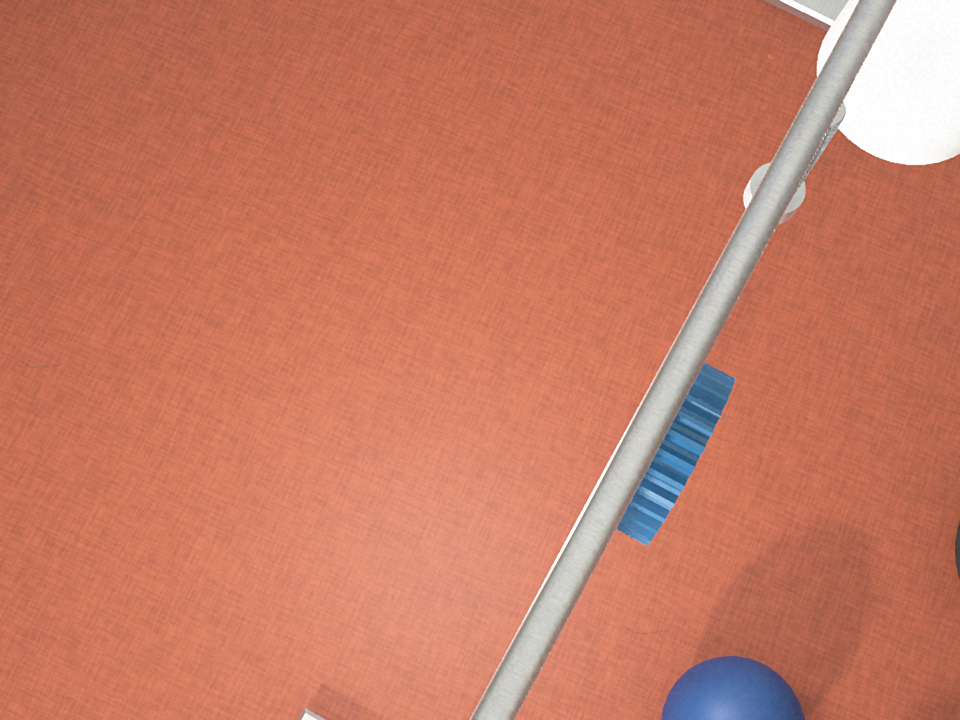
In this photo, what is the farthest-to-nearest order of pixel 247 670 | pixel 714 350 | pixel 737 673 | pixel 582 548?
pixel 714 350 → pixel 247 670 → pixel 737 673 → pixel 582 548

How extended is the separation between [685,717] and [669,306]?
24.1 cm

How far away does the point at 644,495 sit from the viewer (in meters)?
0.313

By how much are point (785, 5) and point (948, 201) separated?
6.23 inches

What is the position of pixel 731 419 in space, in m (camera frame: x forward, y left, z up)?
(0.732, -0.145, -0.034)

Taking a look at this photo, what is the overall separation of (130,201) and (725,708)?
0.447 m

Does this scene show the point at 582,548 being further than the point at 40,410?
No

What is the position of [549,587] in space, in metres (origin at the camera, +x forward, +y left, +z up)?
(0.284, -0.016, -0.051)

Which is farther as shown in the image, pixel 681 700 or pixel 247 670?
pixel 247 670

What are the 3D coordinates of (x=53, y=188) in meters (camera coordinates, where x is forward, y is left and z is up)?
(0.764, 0.257, 0.103)

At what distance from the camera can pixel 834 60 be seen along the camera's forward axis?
319 mm

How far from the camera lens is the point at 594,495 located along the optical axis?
0.291 metres

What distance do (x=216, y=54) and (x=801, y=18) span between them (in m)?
0.367

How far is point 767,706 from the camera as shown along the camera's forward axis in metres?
0.623

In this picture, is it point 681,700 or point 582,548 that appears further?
point 681,700

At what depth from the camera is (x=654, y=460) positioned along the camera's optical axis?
12.17 inches

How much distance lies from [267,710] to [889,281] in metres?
0.435

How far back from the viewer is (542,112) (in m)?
0.781

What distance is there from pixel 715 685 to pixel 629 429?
37.6 centimetres

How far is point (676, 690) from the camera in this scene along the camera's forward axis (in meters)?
0.648

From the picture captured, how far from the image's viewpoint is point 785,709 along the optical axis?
0.627m

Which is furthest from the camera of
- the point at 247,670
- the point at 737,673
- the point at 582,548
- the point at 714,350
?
the point at 714,350

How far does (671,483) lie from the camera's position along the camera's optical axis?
0.307 meters
